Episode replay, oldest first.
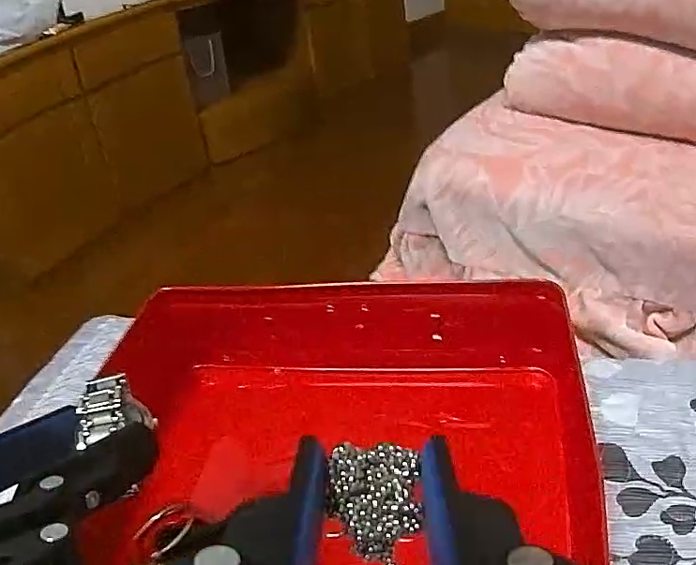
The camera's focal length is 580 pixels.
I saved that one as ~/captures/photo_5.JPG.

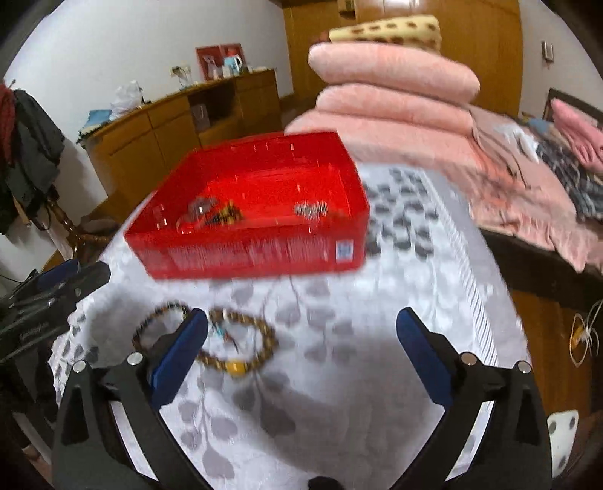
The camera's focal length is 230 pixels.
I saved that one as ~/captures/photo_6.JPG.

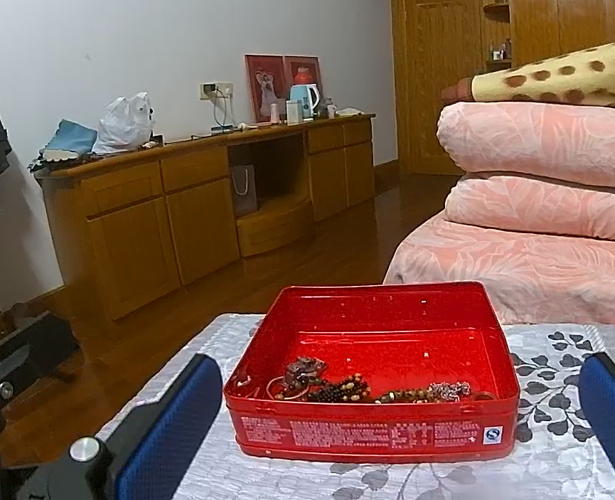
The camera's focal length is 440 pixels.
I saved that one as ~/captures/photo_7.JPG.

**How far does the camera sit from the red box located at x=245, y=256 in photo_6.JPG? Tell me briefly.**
Depth: 0.20 m.

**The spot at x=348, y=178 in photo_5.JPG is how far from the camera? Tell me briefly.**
Close to 1.76 m.

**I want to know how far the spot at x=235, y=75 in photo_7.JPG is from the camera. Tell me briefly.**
Estimated at 2.51 m.

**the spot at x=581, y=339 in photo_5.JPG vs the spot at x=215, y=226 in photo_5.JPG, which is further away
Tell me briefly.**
Looks like the spot at x=215, y=226 in photo_5.JPG.

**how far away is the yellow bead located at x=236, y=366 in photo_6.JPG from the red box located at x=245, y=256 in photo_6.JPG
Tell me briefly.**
I'd say 0.09 m.

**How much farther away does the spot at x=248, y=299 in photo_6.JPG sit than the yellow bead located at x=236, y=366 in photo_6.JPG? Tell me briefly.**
Roughly 0.05 m.

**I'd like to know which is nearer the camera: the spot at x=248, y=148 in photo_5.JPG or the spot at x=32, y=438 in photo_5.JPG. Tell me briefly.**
The spot at x=32, y=438 in photo_5.JPG, by the look of it.

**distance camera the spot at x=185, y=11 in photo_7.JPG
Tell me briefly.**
I'd estimate 2.13 m.

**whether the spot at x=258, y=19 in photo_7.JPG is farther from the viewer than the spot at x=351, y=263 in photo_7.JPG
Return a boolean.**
True

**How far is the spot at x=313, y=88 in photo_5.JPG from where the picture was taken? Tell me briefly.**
The depth is 2.19 m.

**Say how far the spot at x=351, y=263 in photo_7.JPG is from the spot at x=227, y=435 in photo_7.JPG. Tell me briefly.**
Roughly 1.71 m in a straight line.

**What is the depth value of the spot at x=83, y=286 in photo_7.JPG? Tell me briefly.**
Maybe 1.69 m.

